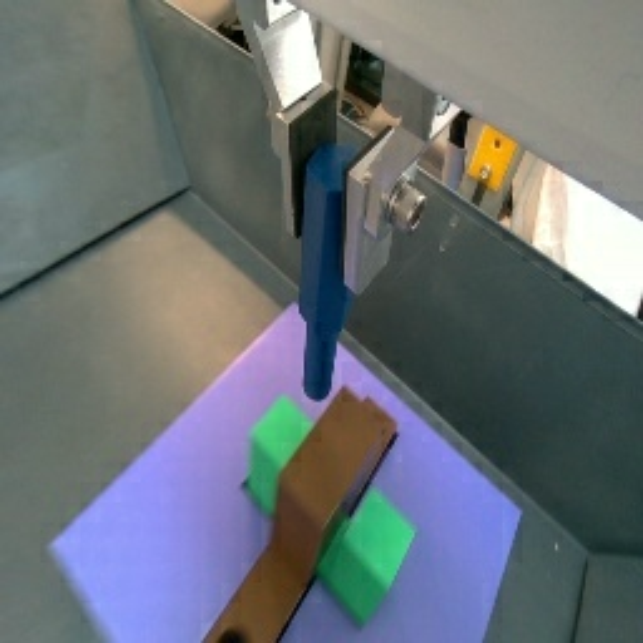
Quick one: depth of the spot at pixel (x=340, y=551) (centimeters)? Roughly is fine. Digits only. 22
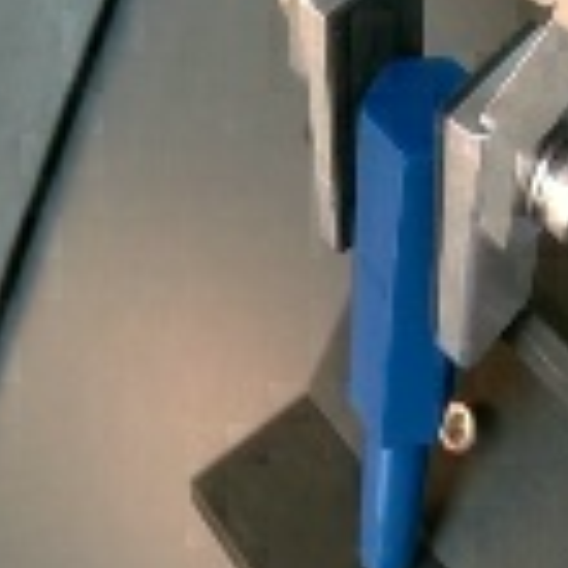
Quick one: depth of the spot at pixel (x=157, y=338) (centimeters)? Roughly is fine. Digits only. 29
